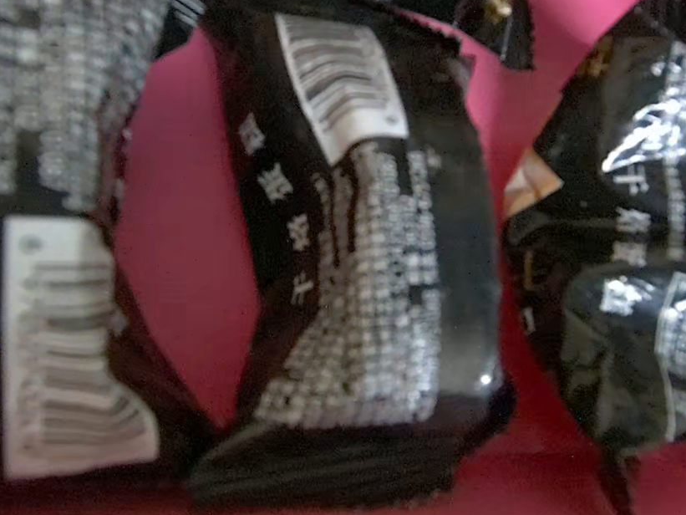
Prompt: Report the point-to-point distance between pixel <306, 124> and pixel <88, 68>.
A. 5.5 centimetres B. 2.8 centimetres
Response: B

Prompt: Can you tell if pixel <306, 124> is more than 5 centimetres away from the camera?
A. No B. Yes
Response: B

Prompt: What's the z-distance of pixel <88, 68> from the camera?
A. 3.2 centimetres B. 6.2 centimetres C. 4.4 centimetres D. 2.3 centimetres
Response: B

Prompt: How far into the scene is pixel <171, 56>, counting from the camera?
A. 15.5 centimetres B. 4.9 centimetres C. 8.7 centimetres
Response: C

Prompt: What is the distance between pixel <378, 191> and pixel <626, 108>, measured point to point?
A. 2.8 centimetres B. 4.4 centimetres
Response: B

